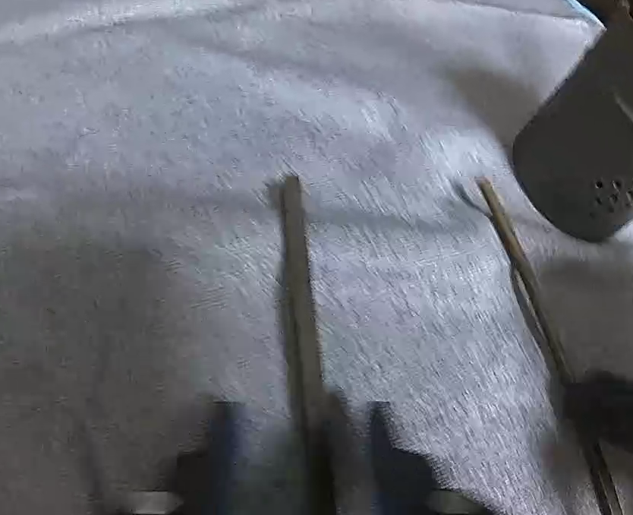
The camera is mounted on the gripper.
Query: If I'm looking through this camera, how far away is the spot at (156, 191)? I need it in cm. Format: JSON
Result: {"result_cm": 15.3}
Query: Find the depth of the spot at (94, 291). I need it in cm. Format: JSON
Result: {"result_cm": 13.0}
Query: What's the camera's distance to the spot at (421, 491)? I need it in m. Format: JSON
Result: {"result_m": 0.079}
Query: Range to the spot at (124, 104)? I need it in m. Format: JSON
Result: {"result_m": 0.168}
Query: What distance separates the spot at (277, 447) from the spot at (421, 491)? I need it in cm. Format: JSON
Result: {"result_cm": 5.6}
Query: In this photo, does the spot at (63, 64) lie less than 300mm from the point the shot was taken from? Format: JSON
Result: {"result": true}
